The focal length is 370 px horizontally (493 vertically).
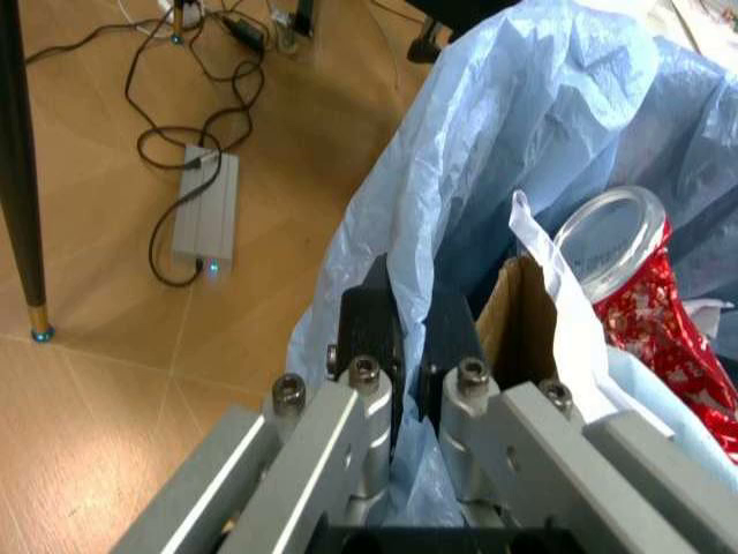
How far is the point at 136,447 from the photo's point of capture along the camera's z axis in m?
0.71

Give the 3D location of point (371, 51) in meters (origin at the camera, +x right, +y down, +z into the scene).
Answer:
(0.020, -0.706, 1.522)

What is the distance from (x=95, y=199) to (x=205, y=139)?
299 millimetres

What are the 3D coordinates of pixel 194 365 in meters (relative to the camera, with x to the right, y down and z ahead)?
(-0.373, 0.135, 0.804)

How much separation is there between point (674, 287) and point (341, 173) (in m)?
1.09

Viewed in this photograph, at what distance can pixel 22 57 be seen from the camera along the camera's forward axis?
1.346 feet

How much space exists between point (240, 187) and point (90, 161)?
0.34 metres

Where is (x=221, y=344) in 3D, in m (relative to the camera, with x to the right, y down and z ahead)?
(-0.328, 0.106, 0.843)

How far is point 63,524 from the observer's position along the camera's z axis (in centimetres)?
63.1

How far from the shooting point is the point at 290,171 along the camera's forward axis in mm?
1113

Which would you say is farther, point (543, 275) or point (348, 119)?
point (348, 119)

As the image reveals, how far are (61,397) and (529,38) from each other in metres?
0.87

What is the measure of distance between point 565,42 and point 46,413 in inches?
34.82

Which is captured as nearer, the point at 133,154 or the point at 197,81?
the point at 133,154

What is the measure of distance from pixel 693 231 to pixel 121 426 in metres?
0.85

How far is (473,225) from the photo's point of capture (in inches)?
6.50

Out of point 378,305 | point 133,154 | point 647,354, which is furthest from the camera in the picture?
point 133,154

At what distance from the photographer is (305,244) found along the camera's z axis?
1.04 metres

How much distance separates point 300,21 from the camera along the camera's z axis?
1.24 meters

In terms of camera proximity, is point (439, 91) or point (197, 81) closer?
point (439, 91)

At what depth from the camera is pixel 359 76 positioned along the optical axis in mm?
1428

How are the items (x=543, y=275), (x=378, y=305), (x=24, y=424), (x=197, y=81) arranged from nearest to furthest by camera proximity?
1. (x=378, y=305)
2. (x=543, y=275)
3. (x=24, y=424)
4. (x=197, y=81)

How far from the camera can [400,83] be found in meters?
1.52
